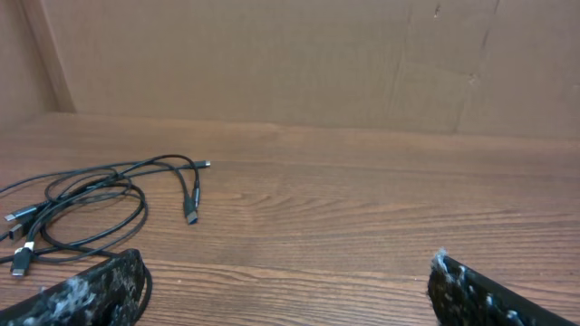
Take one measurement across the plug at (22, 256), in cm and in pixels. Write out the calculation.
Real span ≈ 3.5 cm
Edges: (17, 276), (26, 242)
Span in pixels = √((26 − 17)² + (276 − 242)²) = 35 px
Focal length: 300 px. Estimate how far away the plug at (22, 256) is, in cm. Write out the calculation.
Distance from the camera = focal length × real span / span in pixels = 300 × 3.5 / 35 = 30.0 cm
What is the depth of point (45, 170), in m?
0.443
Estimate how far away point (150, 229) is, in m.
0.341
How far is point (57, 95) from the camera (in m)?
0.630
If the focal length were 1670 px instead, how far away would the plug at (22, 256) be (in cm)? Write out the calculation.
Distance from the camera = focal length × real span / span in pixels = 1670 × 3.5 / 35 = 167.0 cm
